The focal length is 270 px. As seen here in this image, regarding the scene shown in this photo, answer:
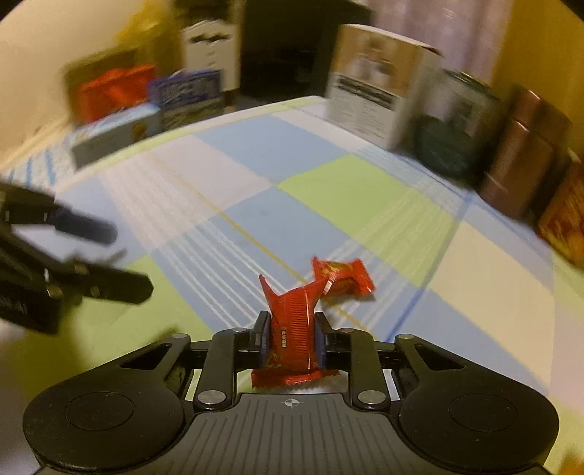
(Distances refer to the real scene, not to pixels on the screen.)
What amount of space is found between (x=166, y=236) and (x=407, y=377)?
0.646 feet

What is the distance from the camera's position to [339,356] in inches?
3.52

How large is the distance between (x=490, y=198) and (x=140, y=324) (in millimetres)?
451

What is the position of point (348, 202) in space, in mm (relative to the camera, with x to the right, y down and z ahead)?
(59, -51, 271)

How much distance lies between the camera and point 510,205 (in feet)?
1.002

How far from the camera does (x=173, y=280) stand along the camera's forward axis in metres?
0.178

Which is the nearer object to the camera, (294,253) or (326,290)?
(326,290)

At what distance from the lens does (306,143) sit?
35.6cm

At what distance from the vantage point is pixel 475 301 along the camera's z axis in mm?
199

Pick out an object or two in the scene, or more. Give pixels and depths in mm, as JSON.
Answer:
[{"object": "red snack packet", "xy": [292, 329], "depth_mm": 122}, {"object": "checked tablecloth", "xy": [329, 183], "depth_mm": 291}]

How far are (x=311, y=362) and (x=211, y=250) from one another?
0.119 meters

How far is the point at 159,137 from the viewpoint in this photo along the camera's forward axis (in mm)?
332

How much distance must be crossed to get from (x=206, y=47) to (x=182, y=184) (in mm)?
1187

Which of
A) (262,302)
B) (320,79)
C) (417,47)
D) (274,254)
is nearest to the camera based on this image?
(262,302)

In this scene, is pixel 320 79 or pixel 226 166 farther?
pixel 320 79

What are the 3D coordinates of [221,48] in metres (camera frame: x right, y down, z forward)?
(-0.333, -0.999, 1.035)

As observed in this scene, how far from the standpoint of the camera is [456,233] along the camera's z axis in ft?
0.875

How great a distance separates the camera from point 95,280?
10.1cm
